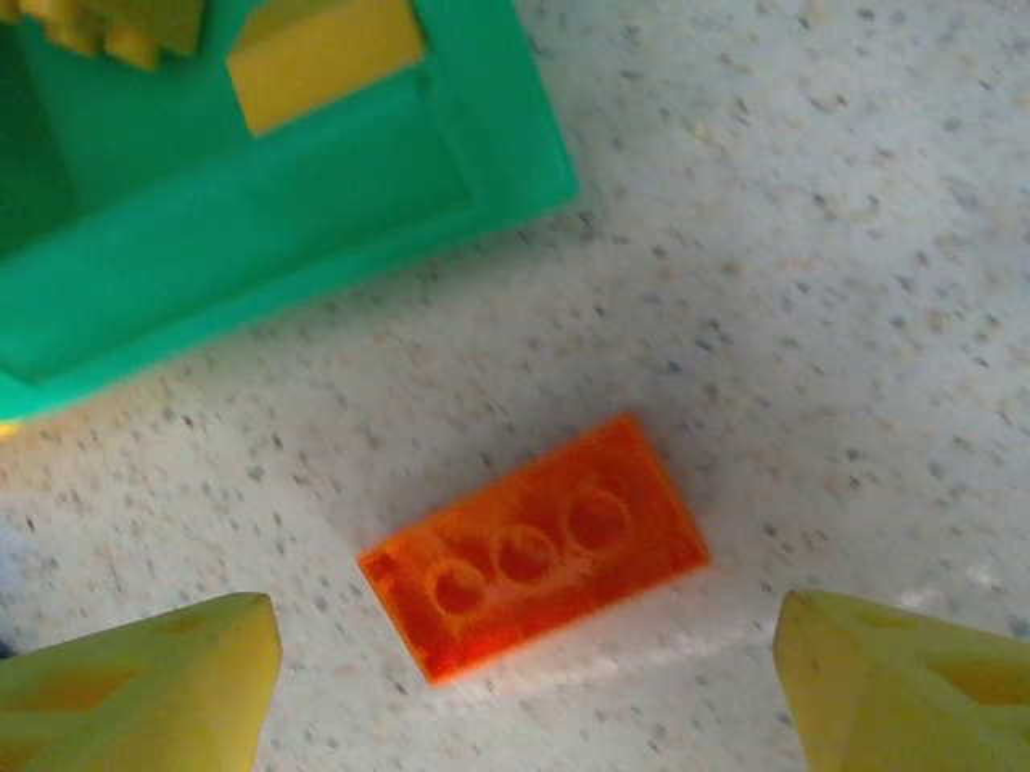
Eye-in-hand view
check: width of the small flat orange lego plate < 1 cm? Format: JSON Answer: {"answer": false}
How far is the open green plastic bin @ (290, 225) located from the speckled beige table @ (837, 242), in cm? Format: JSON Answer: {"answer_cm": 9.5}
